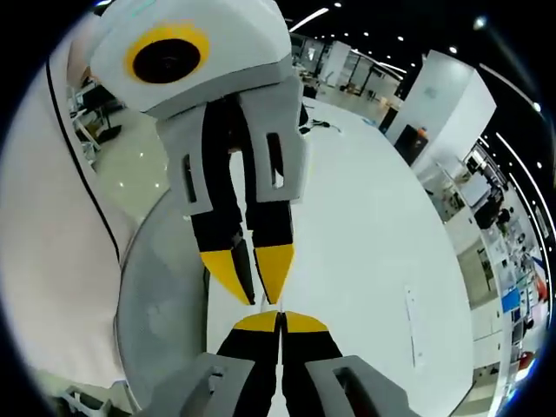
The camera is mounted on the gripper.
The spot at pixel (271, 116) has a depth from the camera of 7.8cm.
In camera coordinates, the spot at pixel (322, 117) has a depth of 110.6cm.
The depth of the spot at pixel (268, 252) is 10.4cm.
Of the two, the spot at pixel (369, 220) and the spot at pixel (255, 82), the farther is the spot at pixel (369, 220).
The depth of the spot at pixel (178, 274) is 32.3cm.
